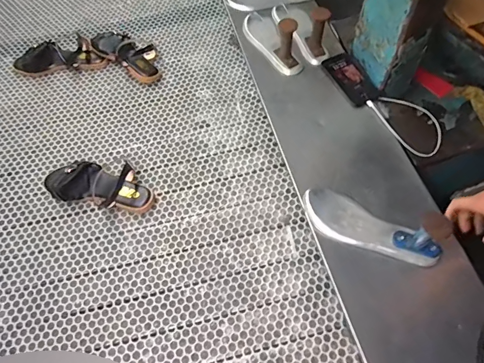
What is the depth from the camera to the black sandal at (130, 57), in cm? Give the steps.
Edges: (94, 36), (159, 78)
Real span across the line of sight ≈ 19.6 cm
Span in pixels = √((159 − 94)² + (78 − 36)²) = 77 px
Focal length ≈ 370 px
Depth = focal length × real span ÷ span in pixels = 370 × 19.6 ÷ 77 = 94.2 cm
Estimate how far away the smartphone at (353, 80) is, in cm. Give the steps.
Edges: (329, 57), (366, 104)
Real span across the line of sight ≈ 13.6 cm
Span in pixels = √((366 − 329)² + (104 − 57)²) = 60 px
Depth = focal length × real span ÷ span in pixels = 370 × 13.6 ÷ 60 = 83.9 cm
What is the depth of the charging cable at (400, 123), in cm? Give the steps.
Edges: (379, 96), (436, 153)
Real span across the line of sight ≈ 17.5 cm
Span in pixels = √((436 − 379)² + (153 − 96)²) = 81 px
Depth = focal length × real span ÷ span in pixels = 370 × 17.5 ÷ 81 = 79.9 cm
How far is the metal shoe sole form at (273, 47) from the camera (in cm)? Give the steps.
Edges: (248, 13), (302, 70)
Real span across the line of sight ≈ 19.1 cm
Span in pixels = √((302 − 248)² + (70 − 13)²) = 79 px
Depth = focal length × real span ÷ span in pixels = 370 × 19.1 ÷ 79 = 89.5 cm
